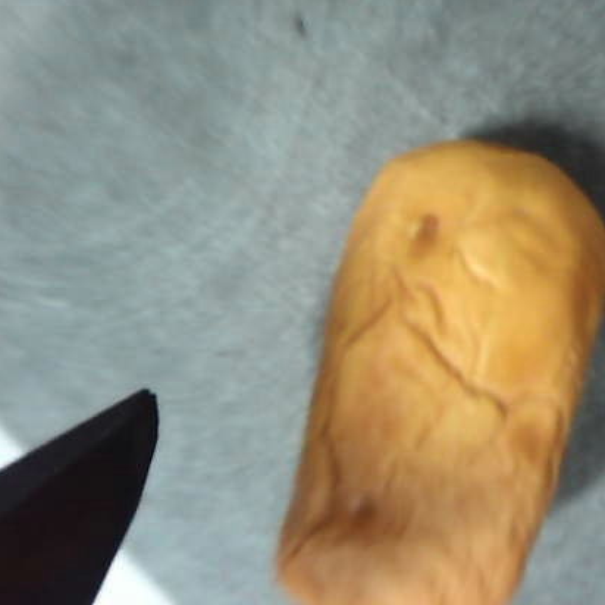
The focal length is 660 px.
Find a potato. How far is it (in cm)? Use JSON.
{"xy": [453, 370], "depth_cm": 9.9}
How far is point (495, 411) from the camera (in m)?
0.099
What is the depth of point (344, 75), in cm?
14.5
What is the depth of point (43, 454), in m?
0.096
